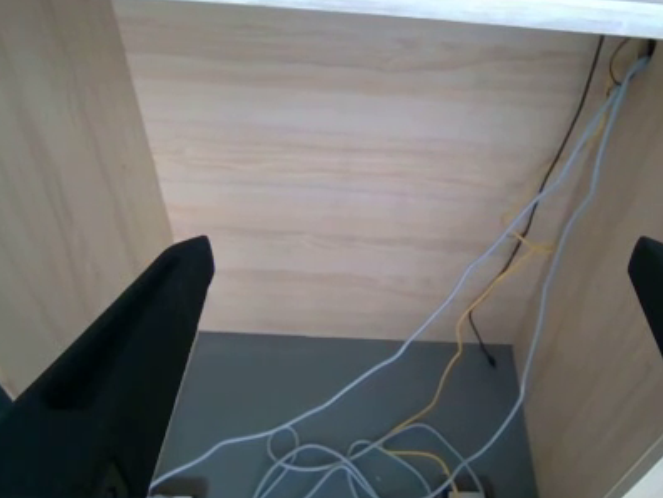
Q1. Say which is more distant from the camera: the surface at (x=273, y=431) or the surface at (x=298, y=35).
A1. surface at (x=273, y=431)

Q2. When you look at this photo, can you tell me which of the two, the surface at (x=535, y=69) or the surface at (x=403, y=418), is positioned farther away from the camera that took it?
A2. surface at (x=403, y=418)

Q3. The surface at (x=273, y=431) from the surface at (x=279, y=141), distance, in m?
A3. 0.564

Q4. Determine the distance from the surface at (x=388, y=455) to the surface at (x=535, y=69). (in m)
A4. 0.738

Q5. Quick one: depth of the surface at (x=279, y=141), in m?
A5. 0.932

